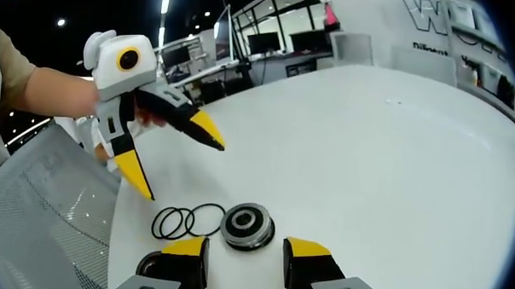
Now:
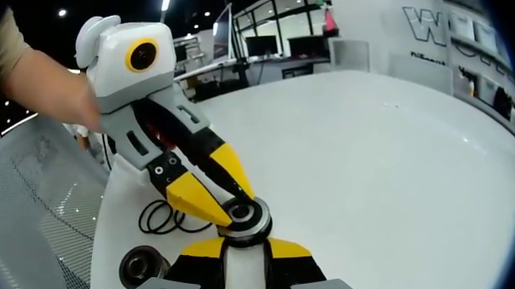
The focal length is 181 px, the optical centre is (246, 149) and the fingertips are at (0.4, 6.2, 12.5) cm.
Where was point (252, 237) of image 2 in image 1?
[255, 242]
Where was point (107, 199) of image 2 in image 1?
[120, 206]
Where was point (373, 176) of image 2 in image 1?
[375, 177]
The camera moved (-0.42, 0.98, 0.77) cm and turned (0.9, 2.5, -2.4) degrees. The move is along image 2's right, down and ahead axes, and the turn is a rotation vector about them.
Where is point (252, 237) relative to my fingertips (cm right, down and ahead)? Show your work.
In image 1: (255, 242)
Lens distortion: small
Without the rotation = (255, 242) rotated by (-0.9, -2.5, 2.4) degrees = (243, 246)
Parallax in x = 243 − 252 = -9 px, too small to triangulate
Depth ≈ 11.4 cm
Right of the camera ≈ 0.4 cm
Down from the camera ≈ 6.1 cm
Offset = (right, down, depth) − fingertips = (0.4, 6.1, 11.4) − (0.4, 6.2, 12.5) = (0.0, -0.1, -1.1) cm
Would closing now pinch that exact spot? yes
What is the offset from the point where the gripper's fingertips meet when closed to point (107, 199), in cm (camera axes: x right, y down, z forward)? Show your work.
In image 1: (120, 206)
Lens distortion: too large to triangulate
Depth ≈ 19.2 cm
Right of the camera ≈ -19.4 cm
Down from the camera ≈ 7.0 cm
Offset = (right, down, depth) − fingertips = (-19.4, 7.0, 19.2) − (0.4, 6.2, 12.5) = (-19.8, 0.8, 6.7) cm
Would closing now pinch that exact spot? no
